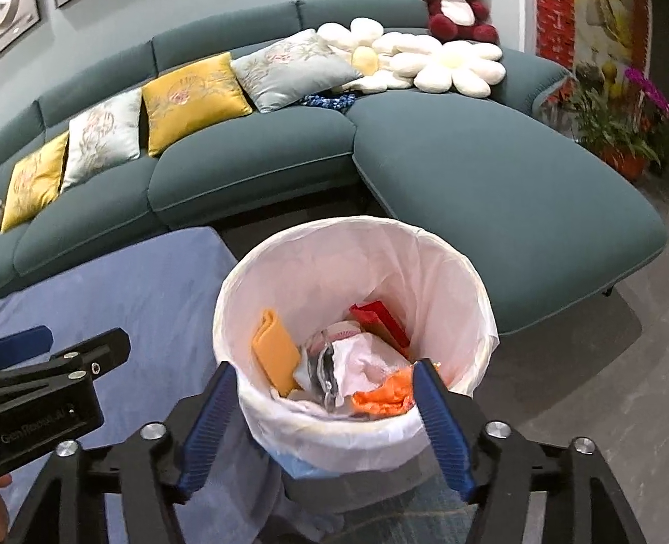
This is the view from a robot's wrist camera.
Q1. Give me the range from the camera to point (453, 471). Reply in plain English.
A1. Somewhere near 7.5 centimeters.

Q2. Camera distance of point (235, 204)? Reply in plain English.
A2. Depth: 99.6 centimeters.

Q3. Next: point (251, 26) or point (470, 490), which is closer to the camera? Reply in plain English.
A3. That's point (470, 490).

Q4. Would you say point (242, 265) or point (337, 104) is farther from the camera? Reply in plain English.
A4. Point (337, 104) is deeper.

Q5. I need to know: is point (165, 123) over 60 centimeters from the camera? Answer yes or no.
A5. Yes.

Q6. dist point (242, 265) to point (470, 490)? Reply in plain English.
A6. roughly 28.4 centimeters

